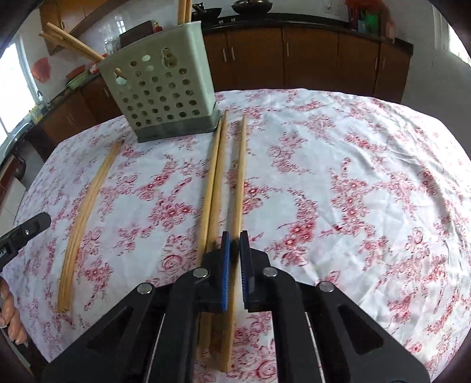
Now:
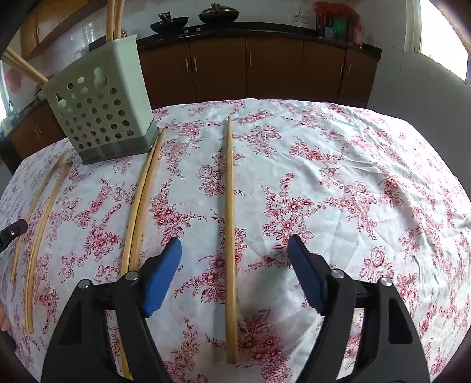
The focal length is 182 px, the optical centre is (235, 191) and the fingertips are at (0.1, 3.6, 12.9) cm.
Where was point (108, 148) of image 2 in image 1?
[170, 126]
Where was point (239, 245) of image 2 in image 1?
[313, 215]
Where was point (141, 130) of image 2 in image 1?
[208, 110]
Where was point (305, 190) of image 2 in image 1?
[360, 173]
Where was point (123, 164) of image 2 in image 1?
[187, 141]
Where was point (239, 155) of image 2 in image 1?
[303, 138]
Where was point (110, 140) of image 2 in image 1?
[173, 118]
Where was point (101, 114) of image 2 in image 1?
[167, 92]
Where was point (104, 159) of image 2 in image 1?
[163, 137]
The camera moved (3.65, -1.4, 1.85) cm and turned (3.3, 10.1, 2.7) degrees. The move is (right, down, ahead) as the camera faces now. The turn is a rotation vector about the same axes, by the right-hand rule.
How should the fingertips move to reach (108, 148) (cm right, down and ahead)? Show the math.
Match in image 1: (170, 126)
Lens distortion: too large to triangulate
Depth by eye ≈ 19.3 cm
Right of the camera ≈ -16.8 cm
Down from the camera ≈ -5.7 cm
From the fingertips = (right, down, depth) - fingertips = (-16.8, -5.7, 19.3) - (0.1, 3.6, 12.9) = (-16.9, -9.3, 6.4) cm
If I closed now, would that point be between the fingertips? no
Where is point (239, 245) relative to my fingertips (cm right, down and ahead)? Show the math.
Match in image 1: (313, 215)
Lens distortion: too large to triangulate
Depth by eye ≈ 12.7 cm
Right of the camera = (x - centre x) * depth / focal length = (239 - 235) * 12.7 / 182 = 0.3 cm
Down from the camera = (y - centre y) * depth / focal length = (245 - 191) * 12.7 / 182 = 3.8 cm
From the fingertips = (right, down, depth) - fingertips = (0.3, 3.8, 12.7) - (0.1, 3.6, 12.9) = (0.2, 0.2, -0.2) cm
If I closed now, would that point be between the fingertips? yes
